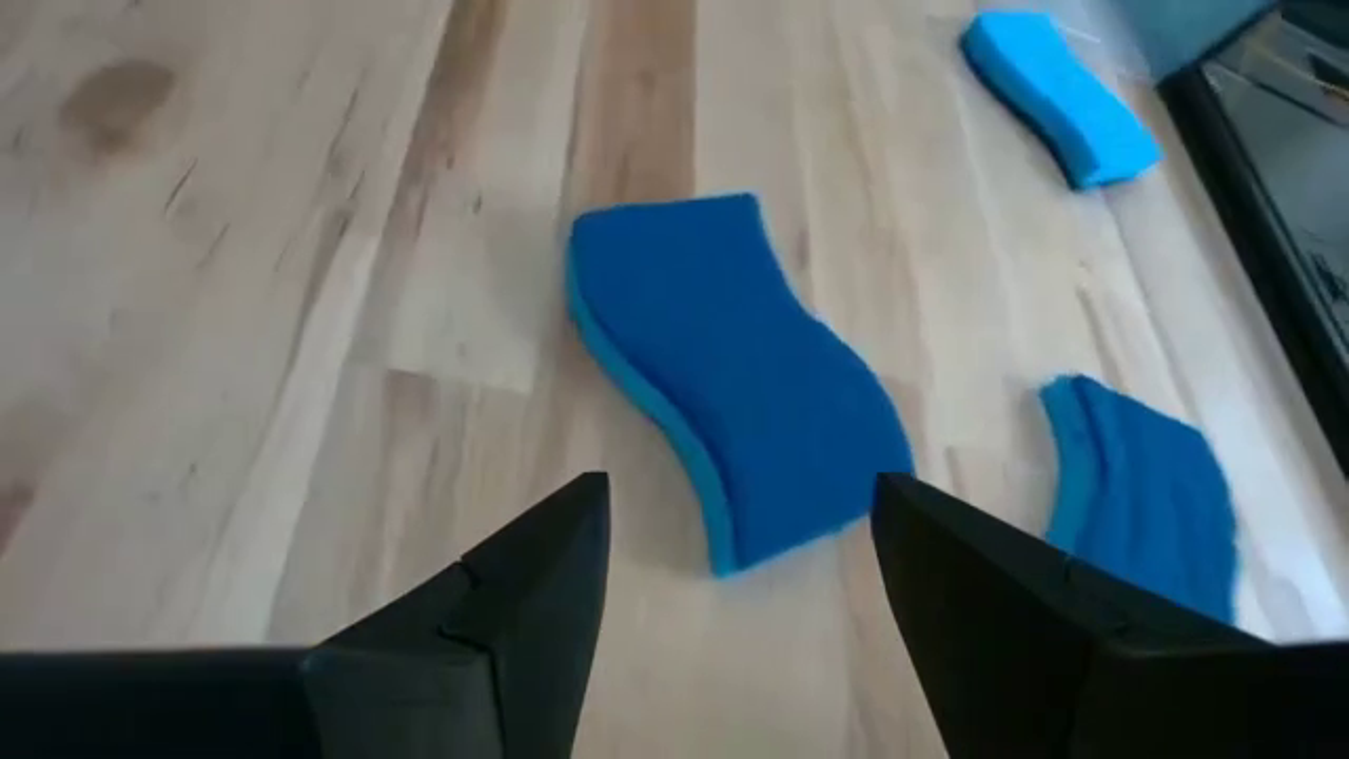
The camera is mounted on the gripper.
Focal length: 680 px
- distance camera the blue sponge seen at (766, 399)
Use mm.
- Roughly 180 mm.
